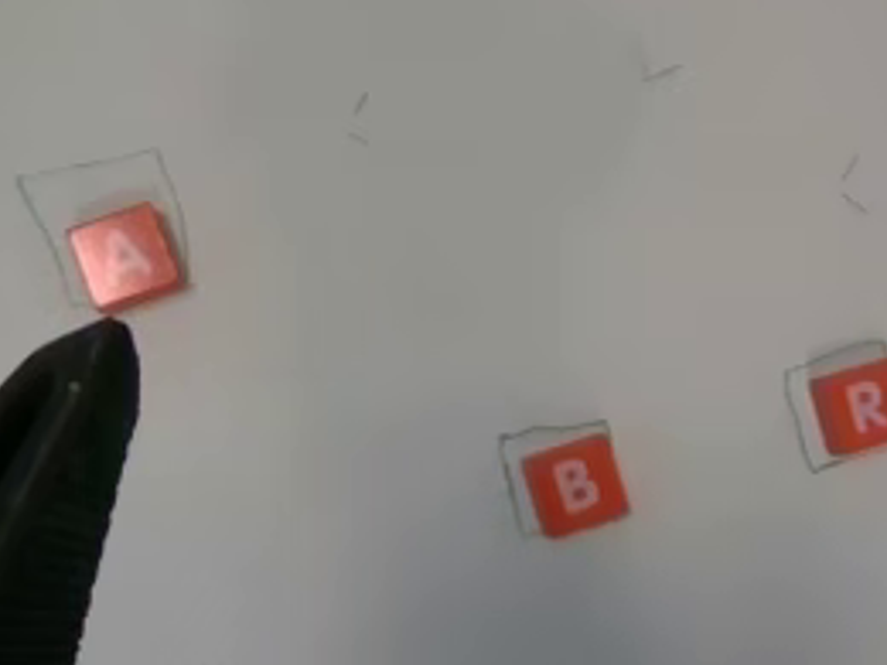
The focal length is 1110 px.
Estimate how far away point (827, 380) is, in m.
0.401
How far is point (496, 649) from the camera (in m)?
0.390
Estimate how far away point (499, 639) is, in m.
0.391
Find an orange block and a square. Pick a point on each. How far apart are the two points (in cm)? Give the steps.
Orange block: at (571, 475), depth ≈ 38.2 cm
Square: at (124, 250), depth ≈ 36.8 cm
Offset across the image ≈ 16.9 cm
Depth offset = 38.2 - 36.8 = 1.4 cm
Total distance = √(offset across the image² + depth offset²) = √(16.9² + 1.4²) = 17.0 cm
